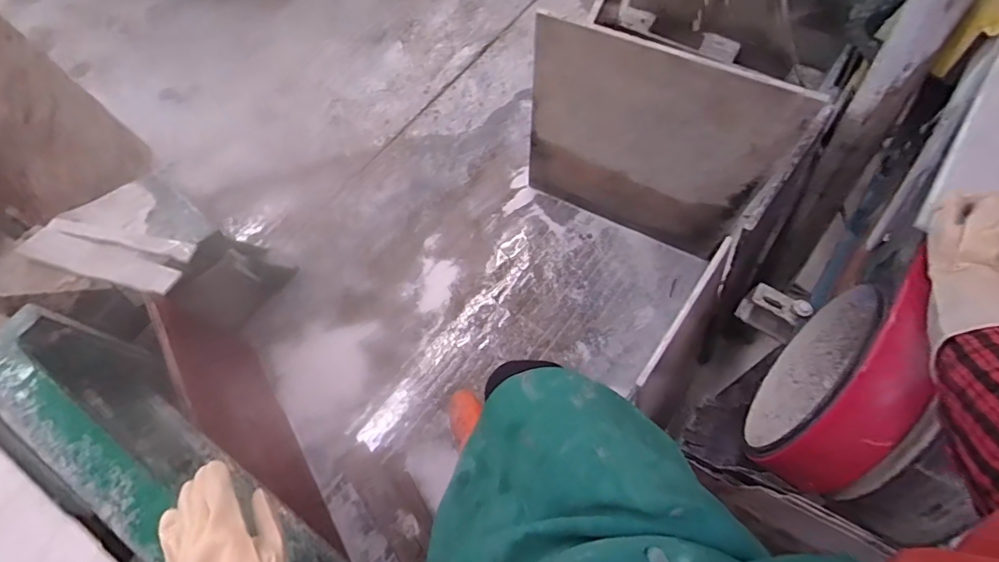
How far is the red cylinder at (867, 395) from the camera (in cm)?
66.3
